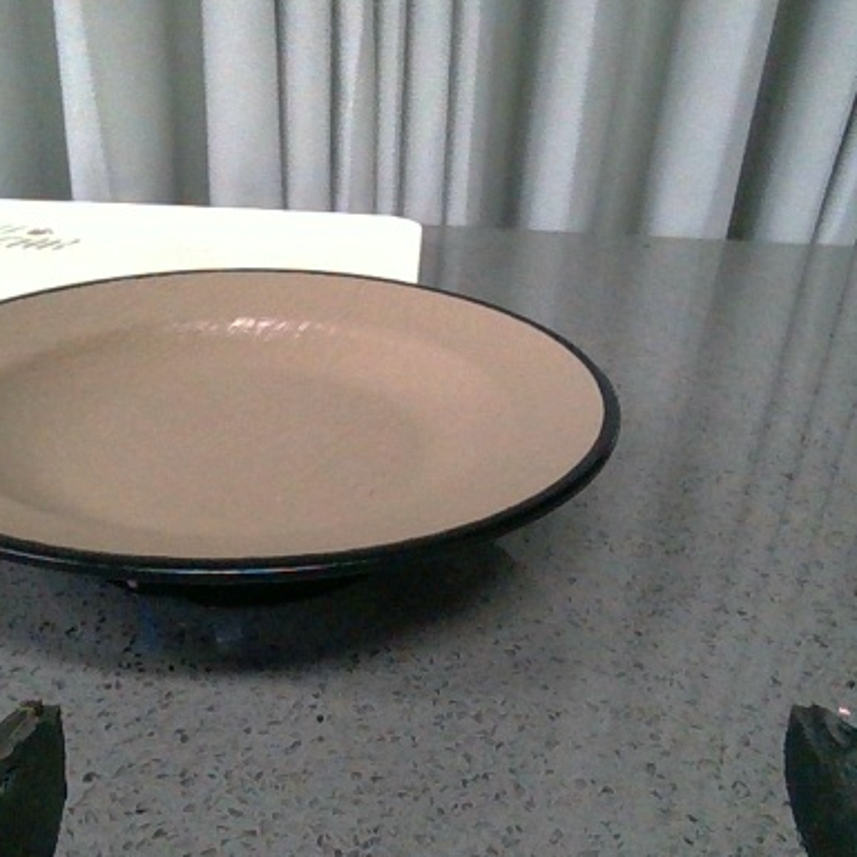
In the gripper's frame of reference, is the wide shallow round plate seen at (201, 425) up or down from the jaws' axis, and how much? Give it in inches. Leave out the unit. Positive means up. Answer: -2.1
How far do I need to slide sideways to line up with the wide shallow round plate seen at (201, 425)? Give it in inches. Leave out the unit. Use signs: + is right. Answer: -2.1
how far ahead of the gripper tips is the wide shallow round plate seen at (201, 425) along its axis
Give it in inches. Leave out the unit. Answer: 8.2
